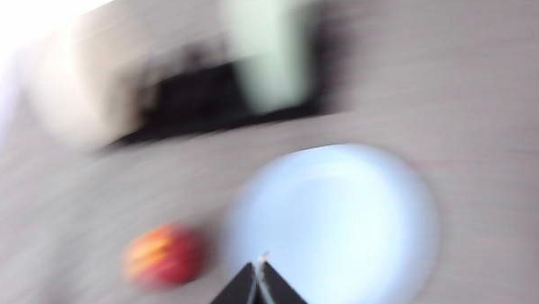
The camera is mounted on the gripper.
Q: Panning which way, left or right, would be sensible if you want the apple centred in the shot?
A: left
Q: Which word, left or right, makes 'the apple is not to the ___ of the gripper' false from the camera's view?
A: left
